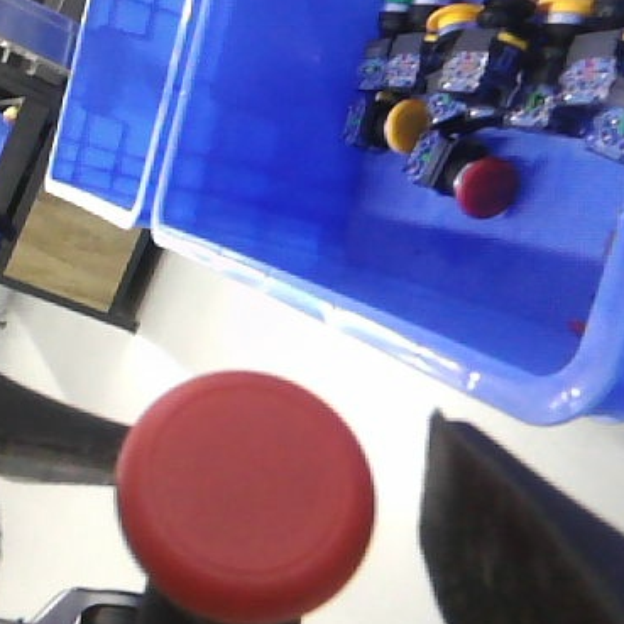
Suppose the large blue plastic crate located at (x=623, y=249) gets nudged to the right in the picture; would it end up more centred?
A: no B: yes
A
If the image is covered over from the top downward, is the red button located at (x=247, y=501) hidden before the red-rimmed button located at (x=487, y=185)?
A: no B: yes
A
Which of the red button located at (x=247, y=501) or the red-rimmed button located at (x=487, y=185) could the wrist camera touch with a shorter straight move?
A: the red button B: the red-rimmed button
A
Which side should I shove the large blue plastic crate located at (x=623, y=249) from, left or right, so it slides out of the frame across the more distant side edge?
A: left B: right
B
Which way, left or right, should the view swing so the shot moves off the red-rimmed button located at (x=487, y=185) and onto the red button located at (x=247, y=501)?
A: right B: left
B
